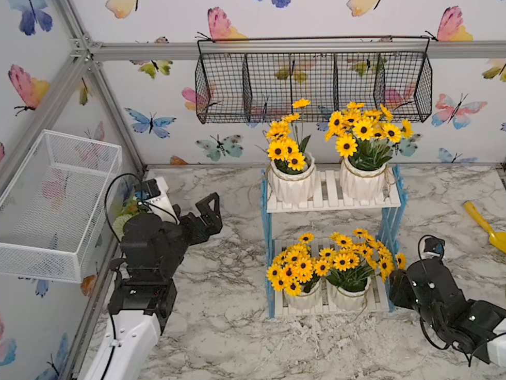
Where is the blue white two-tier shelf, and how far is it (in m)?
(329, 252), 0.826 m
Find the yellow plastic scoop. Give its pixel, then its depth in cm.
(503, 239), 105.8 cm
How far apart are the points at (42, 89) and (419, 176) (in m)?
1.006
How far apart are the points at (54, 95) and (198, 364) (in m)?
0.654
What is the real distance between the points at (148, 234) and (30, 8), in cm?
60.3
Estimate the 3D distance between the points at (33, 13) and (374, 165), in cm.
77.0
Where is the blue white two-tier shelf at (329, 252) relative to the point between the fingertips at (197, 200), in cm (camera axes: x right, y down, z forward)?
26.8, 11.0, 4.0
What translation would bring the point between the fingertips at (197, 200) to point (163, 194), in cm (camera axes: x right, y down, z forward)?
-3.0, -0.8, -10.6
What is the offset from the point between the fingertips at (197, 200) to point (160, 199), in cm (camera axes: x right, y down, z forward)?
-3.7, -0.1, -10.6
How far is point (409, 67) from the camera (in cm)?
96.6
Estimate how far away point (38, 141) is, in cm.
72.9
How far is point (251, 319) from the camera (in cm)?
91.9
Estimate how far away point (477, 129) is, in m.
1.163
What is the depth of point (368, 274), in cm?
86.9
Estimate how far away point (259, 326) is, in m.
0.907
